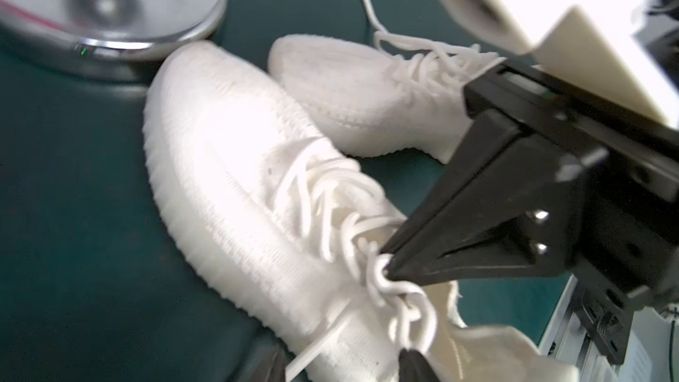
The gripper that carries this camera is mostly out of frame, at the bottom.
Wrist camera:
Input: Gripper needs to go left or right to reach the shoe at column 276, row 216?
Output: left
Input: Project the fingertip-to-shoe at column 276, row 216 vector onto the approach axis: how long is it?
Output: 66 millimeters
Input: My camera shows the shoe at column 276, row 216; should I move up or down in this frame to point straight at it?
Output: up
